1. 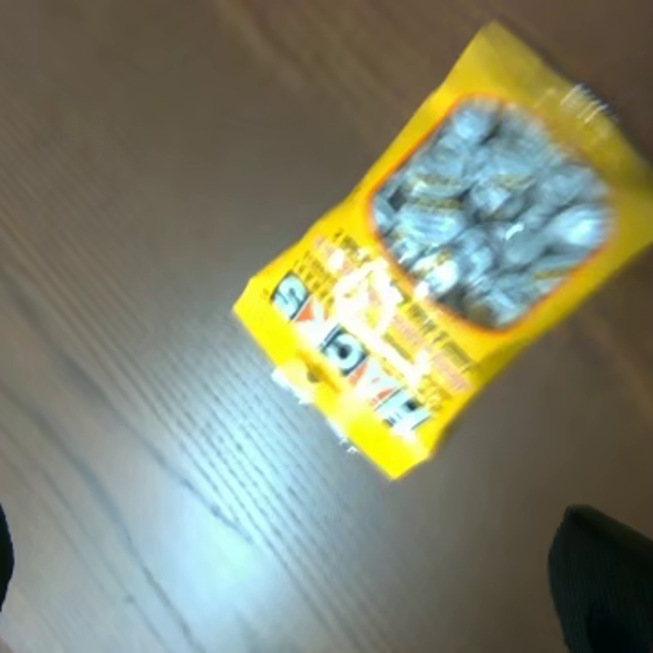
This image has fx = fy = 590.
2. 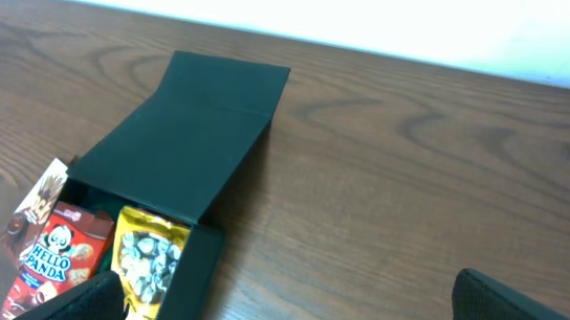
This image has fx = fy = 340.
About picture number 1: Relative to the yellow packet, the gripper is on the left.
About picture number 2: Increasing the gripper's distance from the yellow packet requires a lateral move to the right.
